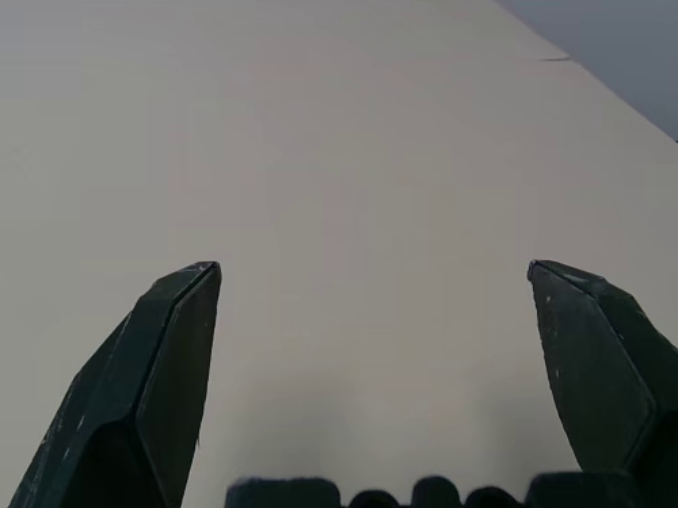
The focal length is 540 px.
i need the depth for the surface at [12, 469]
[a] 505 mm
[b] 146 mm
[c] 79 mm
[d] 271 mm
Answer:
[b] 146 mm
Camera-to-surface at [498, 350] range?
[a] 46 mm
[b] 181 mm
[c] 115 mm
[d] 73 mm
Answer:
[b] 181 mm
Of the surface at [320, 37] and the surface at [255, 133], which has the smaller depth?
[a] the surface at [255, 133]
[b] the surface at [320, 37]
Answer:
[a] the surface at [255, 133]
